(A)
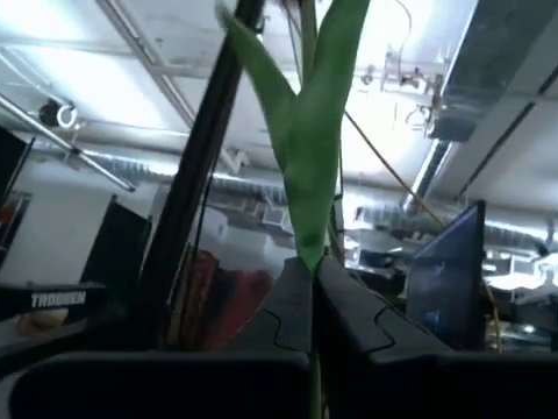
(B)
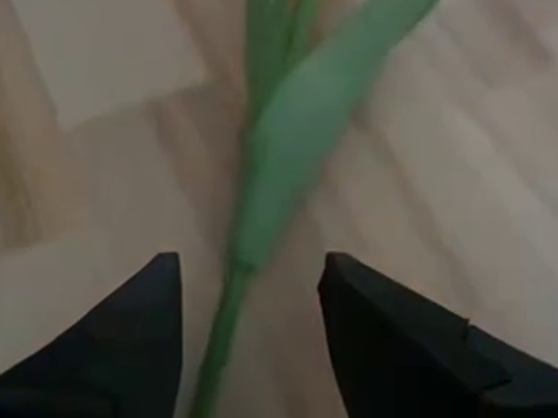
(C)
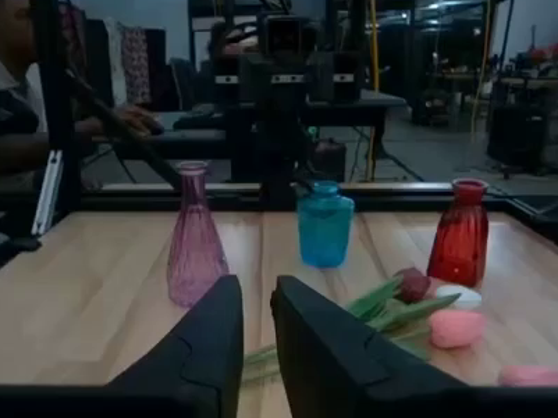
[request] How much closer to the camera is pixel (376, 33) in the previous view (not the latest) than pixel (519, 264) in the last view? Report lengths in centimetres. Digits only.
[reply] 42
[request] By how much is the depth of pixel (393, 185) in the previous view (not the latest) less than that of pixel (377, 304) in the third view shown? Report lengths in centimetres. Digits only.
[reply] 31
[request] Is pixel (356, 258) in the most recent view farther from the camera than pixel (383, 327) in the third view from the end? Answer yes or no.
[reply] yes
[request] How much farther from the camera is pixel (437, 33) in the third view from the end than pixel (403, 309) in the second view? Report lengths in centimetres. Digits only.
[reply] 233
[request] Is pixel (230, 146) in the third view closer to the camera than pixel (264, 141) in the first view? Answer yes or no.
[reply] yes
